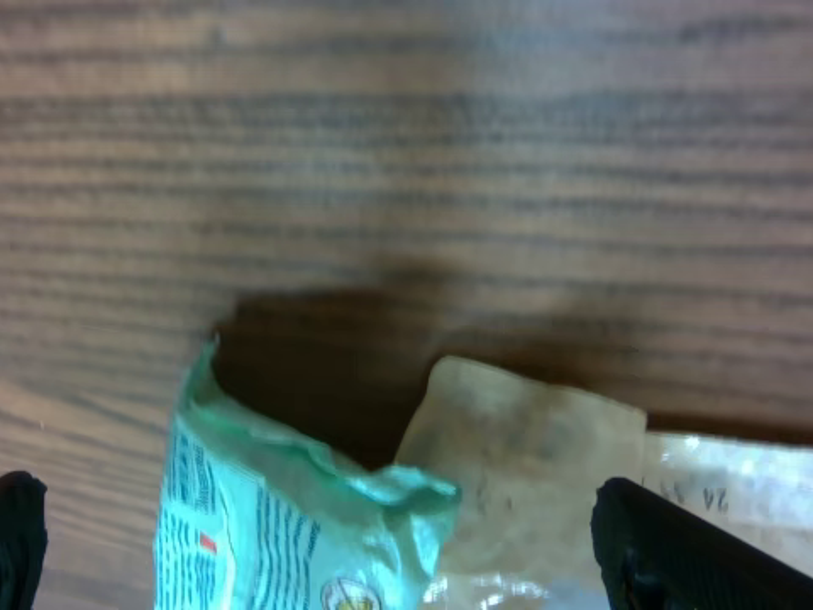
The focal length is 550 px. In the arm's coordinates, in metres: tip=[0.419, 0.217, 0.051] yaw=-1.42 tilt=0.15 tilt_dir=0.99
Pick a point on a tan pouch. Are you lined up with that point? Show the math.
Tan pouch: pixel (522, 449)
Going straight down, the gripper lands at: (340, 443)
Error right in the picture ≈ 0.039 m
Error up in the picture ≈ -0.006 m
Picture right, in the arm's axes = (cos(yaw), sin(yaw)) = (cos(-1.42), sin(-1.42)) = (0.150, -0.989)
Picture up, in the arm's axes = (-sin(yaw), cos(yaw)) = (0.989, 0.150)
Move = error right * picture right + error up * picture up = 0.039 * (0.150, -0.989) + (-0.006) * (0.989, 0.150) = (0.000, -0.039) m
New position = tip + move = (0.419, 0.217) + (0.000, -0.039) = (0.419, 0.178) m
Length of the move = sqrt(0.000^2 + (-0.039)^2) = 0.039 m
Lined up (within 0.02 m)? 0.039 >= 0.02, so no
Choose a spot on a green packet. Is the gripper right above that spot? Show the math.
Green packet: pixel (285, 507)
Going straight down, the gripper lands at: (340, 443)
Error right in the picture ≈ -0.011 m
Error up in the picture ≈ -0.013 m
Picture right, in the arm's axes = (cos(yaw), sin(yaw)) = (cos(-1.42), sin(-1.42)) = (0.150, -0.989)
Picture up, in the arm's axes = (-sin(yaw), cos(yaw)) = (0.989, 0.150)
Move = error right * picture right + error up * picture up = -0.011 * (0.150, -0.989) + (-0.013) * (0.989, 0.150) = (-0.015, 0.009) m
New position = tip + move = (0.419, 0.217) + (-0.015, 0.009) = (0.404, 0.226) m
Length of the move = sqrt((-0.015)^2 + 0.009^2) = 0.017 m
Lined up (within 0.02 m)? 0.017 < 0.02, so yes
